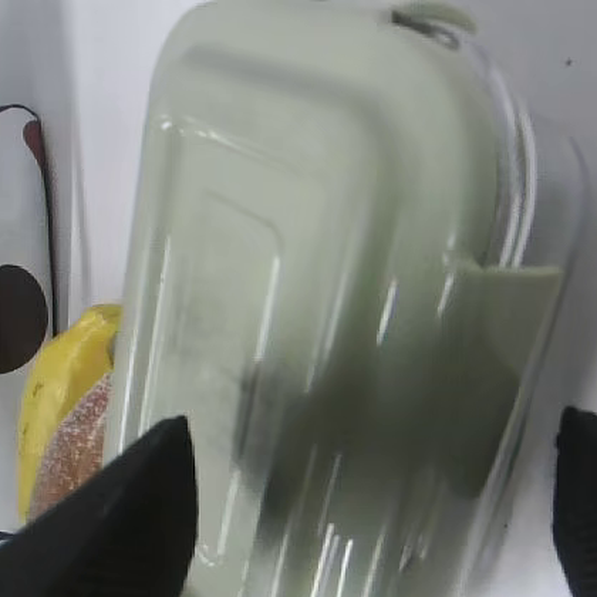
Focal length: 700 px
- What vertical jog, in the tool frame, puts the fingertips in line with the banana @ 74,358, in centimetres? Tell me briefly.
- The gripper should go 6.5 cm down.
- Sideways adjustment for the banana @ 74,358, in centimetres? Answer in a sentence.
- The left/right displacement of the banana @ 74,358 relative to the tool tip is 12.2 cm left.
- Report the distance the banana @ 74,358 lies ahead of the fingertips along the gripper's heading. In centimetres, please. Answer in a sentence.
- Moving straight along its axis, the tool tip reaches the level of the banana @ 74,358 after 16.3 cm.
